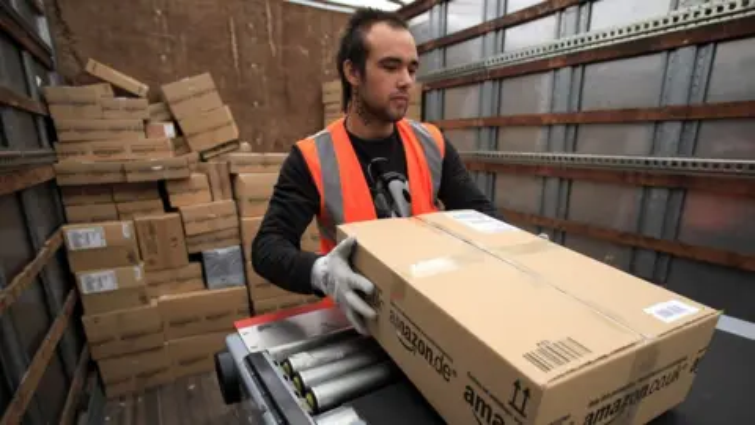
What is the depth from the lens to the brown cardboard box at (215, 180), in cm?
276.6
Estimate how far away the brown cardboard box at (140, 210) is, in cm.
255.3
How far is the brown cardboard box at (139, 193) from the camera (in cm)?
253.4
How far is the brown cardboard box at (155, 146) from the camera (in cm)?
260.0
